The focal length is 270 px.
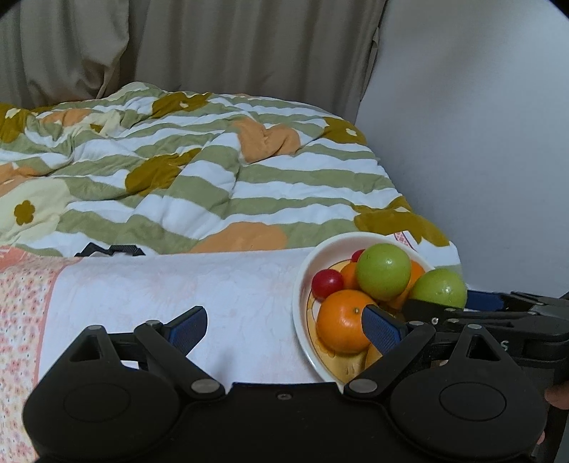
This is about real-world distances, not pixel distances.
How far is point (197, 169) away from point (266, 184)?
18.7 cm

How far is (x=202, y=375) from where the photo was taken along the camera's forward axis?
2.55 inches

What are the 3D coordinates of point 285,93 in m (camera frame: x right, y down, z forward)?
(0.007, -0.700, 1.233)

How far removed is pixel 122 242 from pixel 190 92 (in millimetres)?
916

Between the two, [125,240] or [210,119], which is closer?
[125,240]

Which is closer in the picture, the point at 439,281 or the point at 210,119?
the point at 439,281

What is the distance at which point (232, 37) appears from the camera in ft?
3.092

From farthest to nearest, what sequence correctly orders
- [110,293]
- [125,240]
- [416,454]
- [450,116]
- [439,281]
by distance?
[450,116]
[125,240]
[110,293]
[439,281]
[416,454]

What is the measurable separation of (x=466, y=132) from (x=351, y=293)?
2.420 feet

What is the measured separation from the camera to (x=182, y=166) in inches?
24.50

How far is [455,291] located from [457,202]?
0.678m

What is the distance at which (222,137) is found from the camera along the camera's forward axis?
2.274 feet

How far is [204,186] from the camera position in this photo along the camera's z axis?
56.1 centimetres

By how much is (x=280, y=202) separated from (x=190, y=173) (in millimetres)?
222

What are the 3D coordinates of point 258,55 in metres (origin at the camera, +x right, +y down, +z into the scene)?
(-0.119, -0.814, 1.037)

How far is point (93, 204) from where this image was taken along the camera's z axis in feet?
1.688

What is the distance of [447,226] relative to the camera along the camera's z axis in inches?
29.78

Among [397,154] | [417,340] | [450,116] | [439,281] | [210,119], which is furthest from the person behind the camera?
[397,154]

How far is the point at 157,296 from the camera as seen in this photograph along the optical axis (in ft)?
0.770

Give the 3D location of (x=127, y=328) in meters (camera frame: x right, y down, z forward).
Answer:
(-0.146, 0.087, 0.206)

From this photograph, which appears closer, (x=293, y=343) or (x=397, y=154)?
(x=293, y=343)

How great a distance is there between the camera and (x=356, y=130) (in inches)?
40.57

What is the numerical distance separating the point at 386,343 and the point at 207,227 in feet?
1.558
